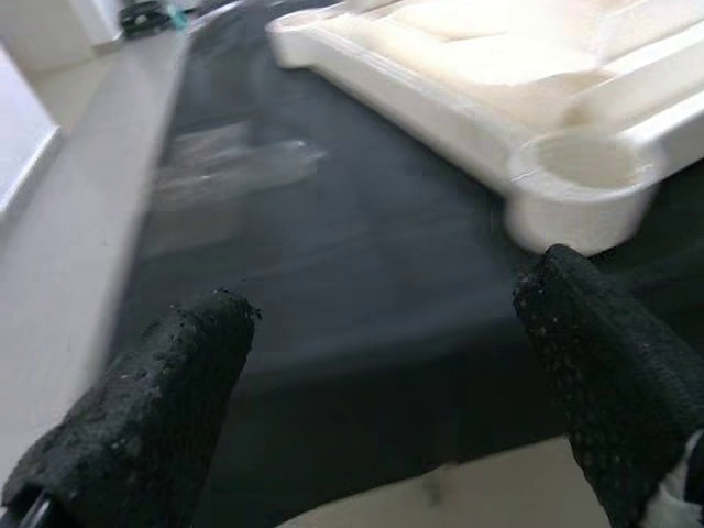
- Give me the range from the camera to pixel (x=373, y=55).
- The estimated depth of pixel (x=373, y=55) from the camera is 0.358 m.
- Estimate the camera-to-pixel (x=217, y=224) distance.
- Relative to the camera, pixel (x=217, y=224) sits at a depth of 0.273 m.
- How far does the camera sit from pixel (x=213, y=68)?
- Relative to the camera, pixel (x=213, y=68) sits at a depth of 0.476 m.
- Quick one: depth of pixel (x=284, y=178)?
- From where the picture was taken, pixel (x=284, y=178) is about 0.299 m away.
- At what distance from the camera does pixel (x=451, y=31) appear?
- Seen from the camera, pixel (x=451, y=31) lies at a depth of 0.390 m.
